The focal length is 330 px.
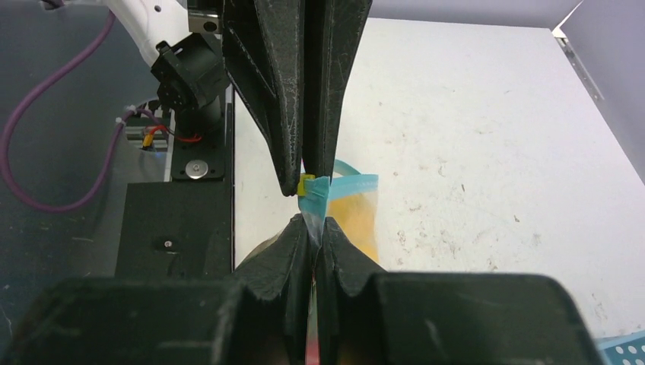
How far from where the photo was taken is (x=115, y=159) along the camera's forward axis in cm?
44.7

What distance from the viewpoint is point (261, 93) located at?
14.6cm

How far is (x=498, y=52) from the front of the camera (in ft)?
2.246

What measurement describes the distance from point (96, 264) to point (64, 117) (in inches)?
9.01

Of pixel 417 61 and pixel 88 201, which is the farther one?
pixel 417 61

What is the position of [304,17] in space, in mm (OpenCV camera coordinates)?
(-6, -59, 118)

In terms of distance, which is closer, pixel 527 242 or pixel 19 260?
pixel 19 260

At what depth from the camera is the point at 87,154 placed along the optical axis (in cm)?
44.4

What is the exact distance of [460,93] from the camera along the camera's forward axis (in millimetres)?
610

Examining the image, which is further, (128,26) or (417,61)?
(417,61)

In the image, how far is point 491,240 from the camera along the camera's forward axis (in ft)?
1.568

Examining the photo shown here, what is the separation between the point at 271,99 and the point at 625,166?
0.728 meters

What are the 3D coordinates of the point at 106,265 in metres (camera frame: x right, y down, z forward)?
(-0.251, 0.098, 0.384)

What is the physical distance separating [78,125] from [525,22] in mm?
909

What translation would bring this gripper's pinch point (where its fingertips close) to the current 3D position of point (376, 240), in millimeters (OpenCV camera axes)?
(80, 62, 302)

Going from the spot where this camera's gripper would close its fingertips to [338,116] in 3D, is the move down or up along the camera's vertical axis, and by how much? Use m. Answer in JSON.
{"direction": "up", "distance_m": 0.044}

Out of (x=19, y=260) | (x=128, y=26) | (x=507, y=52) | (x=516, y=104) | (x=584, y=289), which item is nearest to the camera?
(x=128, y=26)

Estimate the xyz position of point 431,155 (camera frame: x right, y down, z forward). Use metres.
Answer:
(0.180, -0.043, 0.533)

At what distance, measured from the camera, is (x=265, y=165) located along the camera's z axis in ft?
1.578

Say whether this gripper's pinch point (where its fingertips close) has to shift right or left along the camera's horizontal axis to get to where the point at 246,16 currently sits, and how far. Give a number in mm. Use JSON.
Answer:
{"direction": "left", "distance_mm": 27}

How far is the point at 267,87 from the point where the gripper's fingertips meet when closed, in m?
0.062

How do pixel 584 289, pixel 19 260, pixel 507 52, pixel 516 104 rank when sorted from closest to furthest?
pixel 19 260
pixel 584 289
pixel 516 104
pixel 507 52

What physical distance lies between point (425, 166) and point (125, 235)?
43.2cm

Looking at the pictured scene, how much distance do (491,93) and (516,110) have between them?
5.4 cm

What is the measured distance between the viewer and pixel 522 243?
1.588ft

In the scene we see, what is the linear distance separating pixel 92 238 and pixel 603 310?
2.237 feet

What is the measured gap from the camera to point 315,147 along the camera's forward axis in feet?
0.440
